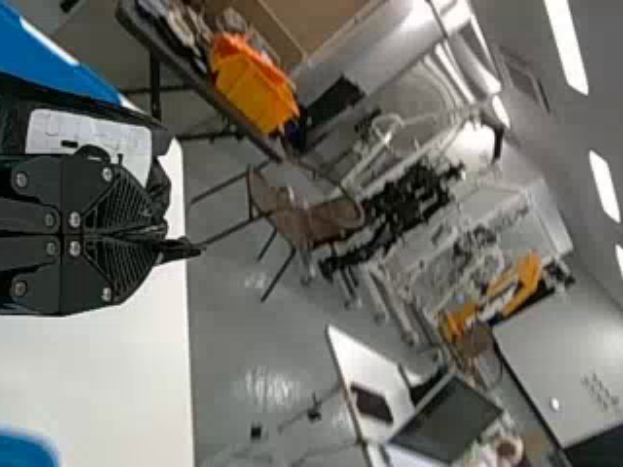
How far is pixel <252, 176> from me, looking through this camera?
Pixel <252, 176> sits about 220.7 centimetres away.
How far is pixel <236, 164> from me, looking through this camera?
Pixel <236, 164> sits about 338.7 centimetres away.
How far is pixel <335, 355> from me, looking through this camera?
Pixel <335, 355> sits about 107.9 centimetres away.
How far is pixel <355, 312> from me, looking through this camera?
Pixel <355, 312> sits about 365.3 centimetres away.
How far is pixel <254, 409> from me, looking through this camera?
Pixel <254, 409> sits about 184.5 centimetres away.
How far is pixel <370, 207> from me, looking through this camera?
Pixel <370, 207> sits about 323.0 centimetres away.
